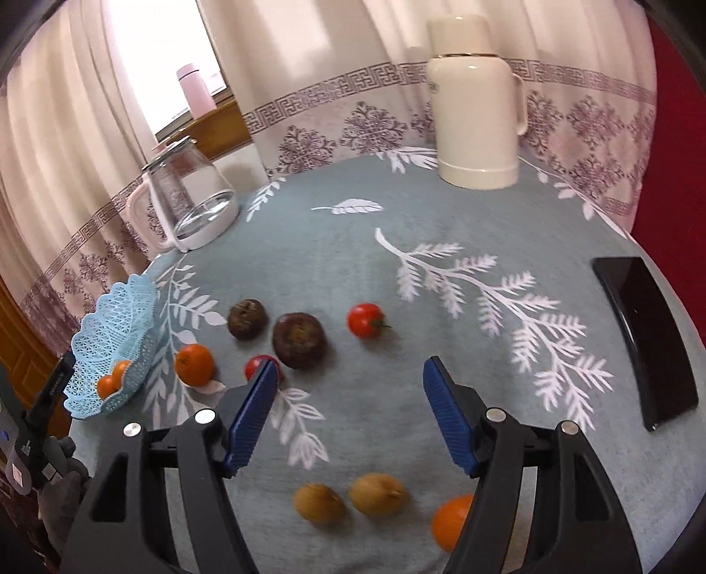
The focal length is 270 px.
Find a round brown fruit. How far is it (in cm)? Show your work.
Location: (300, 345)
Edge pixels: (299, 312), (299, 368)
Size in the image = 368 − 312 = 56 px
True size ≈ 4.3 cm
Depth = focal length × true size / size in the image = 270 × 4.3 / 56 = 20.7 cm
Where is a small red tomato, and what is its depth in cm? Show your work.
Location: (366, 317)
Edge pixels: (356, 305), (376, 336)
Size in the image = √((376 − 356)² + (336 − 305)²) = 37 px
True size ≈ 2.7 cm
Depth = focal length × true size / size in the image = 270 × 2.7 / 37 = 19.7 cm
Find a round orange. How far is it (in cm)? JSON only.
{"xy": [194, 365], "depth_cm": 20.4}
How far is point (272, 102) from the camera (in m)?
0.443
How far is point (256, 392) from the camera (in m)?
0.089
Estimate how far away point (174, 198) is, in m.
0.396
